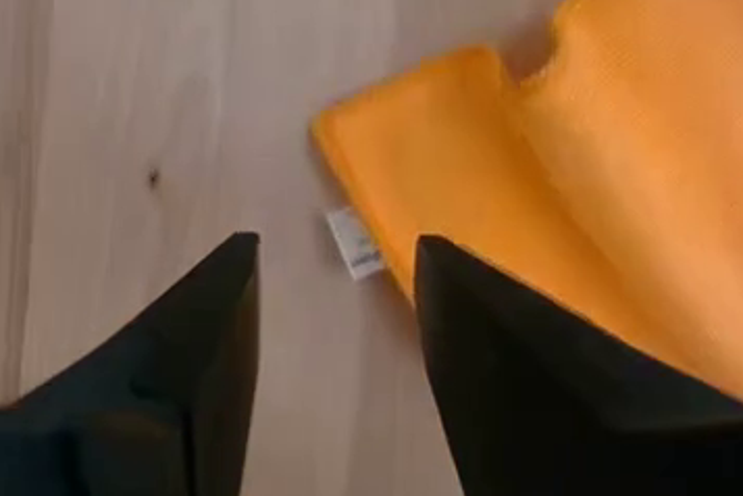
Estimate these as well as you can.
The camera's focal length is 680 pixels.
Operator: Along the direction of approach, how far does the orange towel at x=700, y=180 lie ahead of the tips in cm? Leave out the unit.
Robot: 9.8
Operator: Relative to my fingertips, how far to the side is the white tag in cm?
Robot: right: 1.0
Operator: The white tag — how far ahead of the fingertips along the approach axis in cm? Leave out the unit.
Robot: 8.1
Operator: The orange towel, relative to the gripper: left side or right side?
Robot: right
